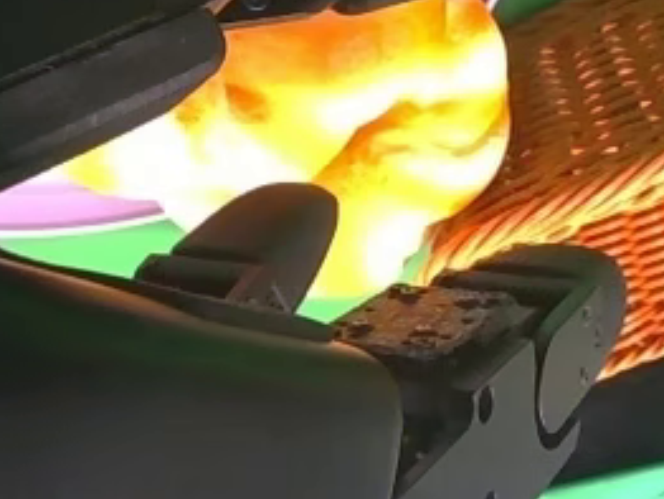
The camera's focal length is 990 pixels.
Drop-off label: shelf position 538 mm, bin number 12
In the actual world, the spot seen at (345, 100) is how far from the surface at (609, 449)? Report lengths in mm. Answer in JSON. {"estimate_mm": 701}
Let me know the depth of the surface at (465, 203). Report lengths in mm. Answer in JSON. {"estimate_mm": 277}
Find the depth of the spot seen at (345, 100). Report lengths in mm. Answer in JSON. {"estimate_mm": 223}
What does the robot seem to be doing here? It seems to be handling a glossy yellow-orange item next to a basket.
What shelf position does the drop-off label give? 538 mm
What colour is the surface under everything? Green
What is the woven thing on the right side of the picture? A wicker basket
